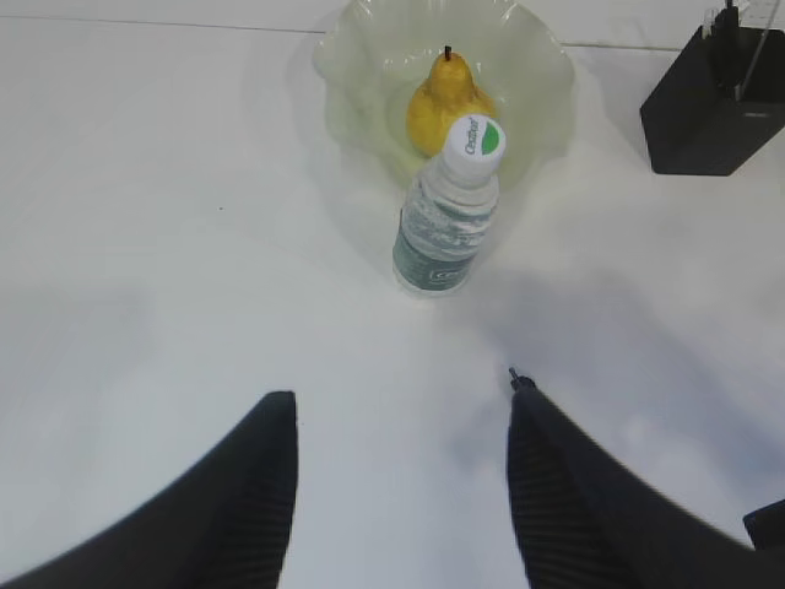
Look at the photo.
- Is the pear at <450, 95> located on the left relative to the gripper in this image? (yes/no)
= no
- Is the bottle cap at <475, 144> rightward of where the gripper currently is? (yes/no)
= yes
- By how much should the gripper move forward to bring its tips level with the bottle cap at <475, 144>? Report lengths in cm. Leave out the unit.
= 22
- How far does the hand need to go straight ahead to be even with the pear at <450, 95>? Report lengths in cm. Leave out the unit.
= 38
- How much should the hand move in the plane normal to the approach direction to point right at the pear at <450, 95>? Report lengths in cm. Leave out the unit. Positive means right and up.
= (4, 4)
